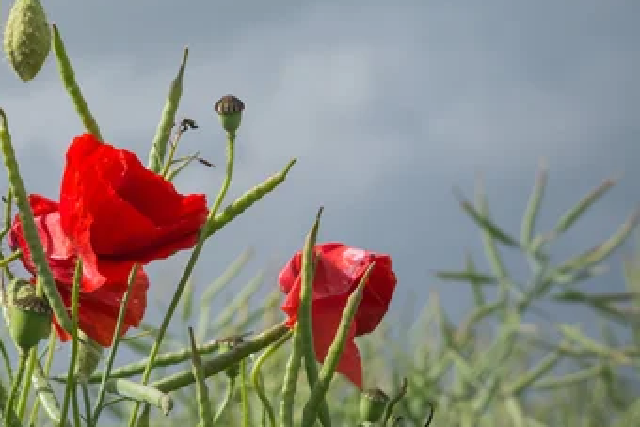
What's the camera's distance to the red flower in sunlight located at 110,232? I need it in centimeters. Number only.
89.7
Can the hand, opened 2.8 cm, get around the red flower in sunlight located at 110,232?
No
